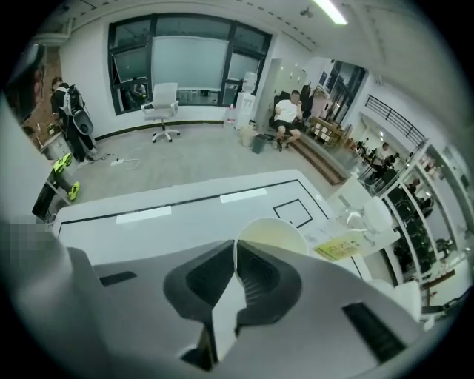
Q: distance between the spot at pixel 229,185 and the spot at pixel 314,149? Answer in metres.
Somewhere around 3.062 metres.
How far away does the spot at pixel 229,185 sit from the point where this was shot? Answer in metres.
About 0.274 metres.
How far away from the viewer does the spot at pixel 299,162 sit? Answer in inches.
I'd say 84.9 inches.
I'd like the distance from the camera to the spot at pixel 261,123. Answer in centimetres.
Somewhere near 258.0 centimetres.
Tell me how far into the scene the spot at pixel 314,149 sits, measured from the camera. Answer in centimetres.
It's about 242.3 centimetres away.
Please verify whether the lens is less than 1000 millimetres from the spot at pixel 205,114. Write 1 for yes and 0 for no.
0
